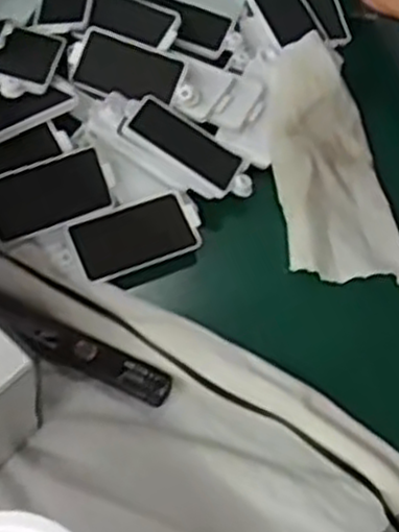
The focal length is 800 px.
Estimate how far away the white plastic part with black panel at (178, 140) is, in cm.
40.7
